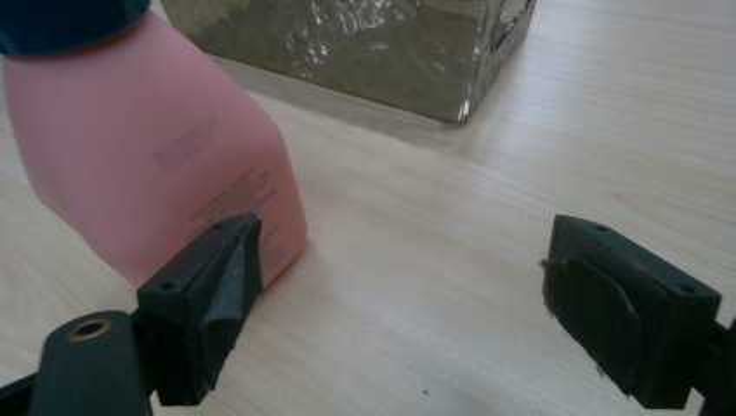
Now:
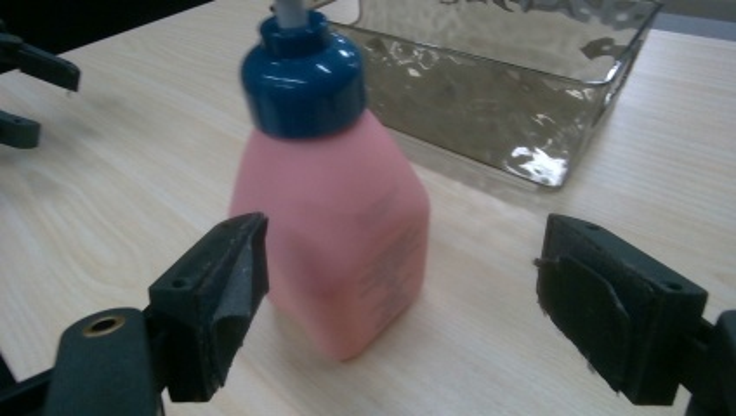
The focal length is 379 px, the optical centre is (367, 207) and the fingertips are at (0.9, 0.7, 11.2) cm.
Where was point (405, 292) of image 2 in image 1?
[276, 246]
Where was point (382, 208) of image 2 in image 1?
[197, 145]
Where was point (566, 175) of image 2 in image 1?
[470, 109]
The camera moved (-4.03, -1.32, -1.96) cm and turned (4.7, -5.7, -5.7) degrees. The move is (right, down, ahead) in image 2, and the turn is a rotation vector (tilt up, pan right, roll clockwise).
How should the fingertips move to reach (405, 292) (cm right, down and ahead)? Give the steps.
Match in image 1: (276, 246)
Lens distortion: small
Without the rotation = (276, 246) rotated by (-4.7, 5.7, 5.7) degrees = (309, 269)
Shift in x = 309 - 405 = -96 px
Pixels from centre = 309 - 367 = -58 px
Depth = (focal length * move right - pixels from centre * move ahead) / shift = (379 * (-4.03) - (-58) * (-1.96)) / (-96) = (-1527.37 - 113.68) / (-96) = -1641.05 / (-96) = 17.1 cm
Right of the camera = (x - centre x) * depth / focal length = (405 - 367) * 17.1 / 379 = 1.7 cm
Down from the camera = (y - centre y) * depth / focal length = (292 - 207) * 17.1 / 379 = 3.8 cm
From the fingertips = (right, down, depth) - fingertips = (1.7, 3.8, 17.1) - (0.9, 0.7, 11.2) = (0.8, 3.1, 5.9) cm
Would the fingertips close on that exact spot? no
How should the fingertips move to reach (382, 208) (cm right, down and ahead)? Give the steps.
Match in image 1: (197, 145)
Lens distortion: small
Without the rotation = (197, 145) rotated by (-4.7, 5.7, 5.7) degrees = (247, 164)
Shift in x = 247 - 382 = -135 px
Pixels from centre = 247 - 367 = -120 px
Depth = (focal length * move right - pixels from centre * move ahead) / shift = (379 * (-4.03) - (-120) * (-1.96)) / (-135) = (-1527.37 - 235.2) / (-135) = -1762.57 / (-135) = 13.1 cm
Right of the camera = (x - centre x) * depth / focal length = (382 - 367) * 13.1 / 379 = 0.5 cm
Down from the camera = (y - centre y) * depth / focal length = (208 - 207) * 13.1 / 379 = 0.0 cm
From the fingertips = (right, down, depth) - fingertips = (0.5, 0.0, 13.1) - (0.9, 0.7, 11.2) = (-0.4, -0.7, 1.9) cm
Would the fingertips close on that exact spot? no
